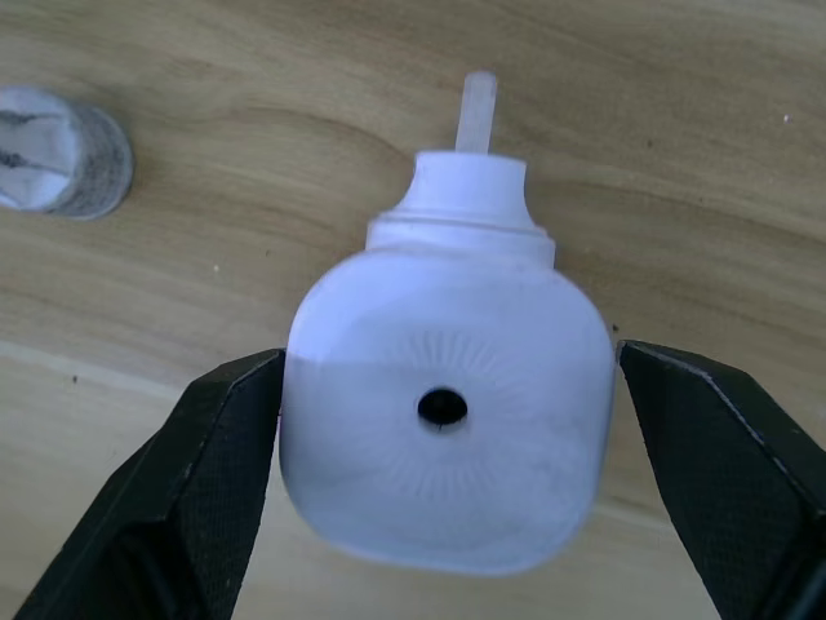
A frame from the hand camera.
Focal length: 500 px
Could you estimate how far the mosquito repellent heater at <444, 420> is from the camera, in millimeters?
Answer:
I'd say 88 mm.
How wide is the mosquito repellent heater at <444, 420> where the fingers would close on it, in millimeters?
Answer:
Just about 53 mm.
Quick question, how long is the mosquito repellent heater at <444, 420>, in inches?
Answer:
About 3.8 in.
